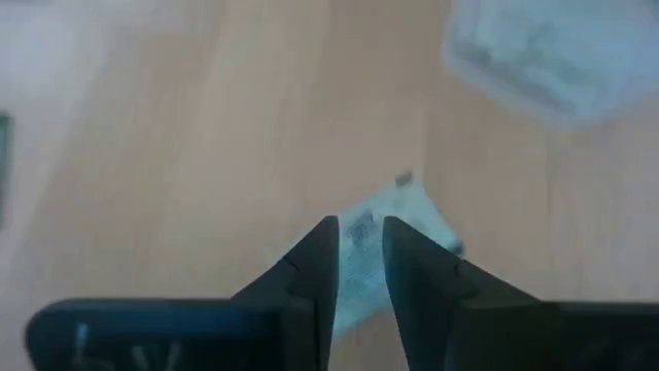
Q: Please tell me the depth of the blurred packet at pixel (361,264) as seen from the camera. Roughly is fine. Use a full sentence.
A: Relative to the camera, the blurred packet at pixel (361,264) sits at a depth of 115 mm.
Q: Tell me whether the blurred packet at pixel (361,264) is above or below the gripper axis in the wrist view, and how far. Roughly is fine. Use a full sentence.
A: In the gripper's own frame, the blurred packet at pixel (361,264)'s up/down displacement from the approach line is 11 mm down.
